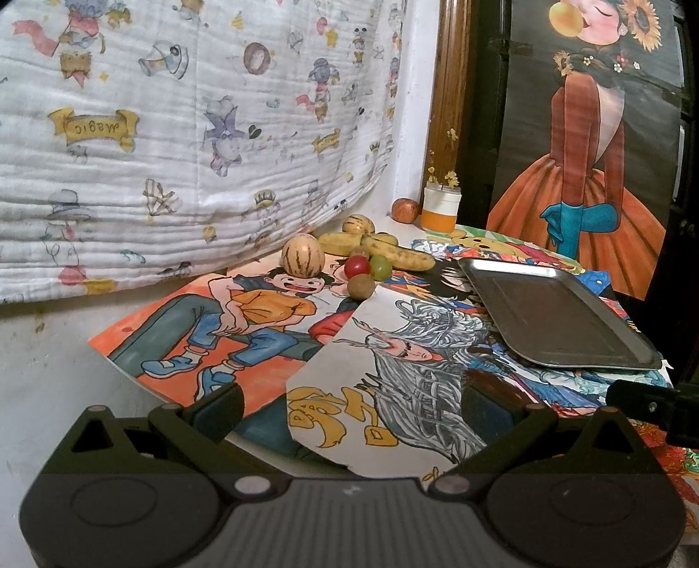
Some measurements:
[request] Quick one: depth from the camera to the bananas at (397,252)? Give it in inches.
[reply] It's 17.3 in away.
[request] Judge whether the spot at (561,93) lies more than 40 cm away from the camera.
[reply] yes
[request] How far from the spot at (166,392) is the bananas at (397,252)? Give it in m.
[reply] Close to 0.333 m.
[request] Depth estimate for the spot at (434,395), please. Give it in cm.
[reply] Looks like 19.9 cm.
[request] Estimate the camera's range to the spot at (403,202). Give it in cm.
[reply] About 75.2 cm.
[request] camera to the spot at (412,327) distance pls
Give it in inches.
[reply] Estimated at 11.5 in.
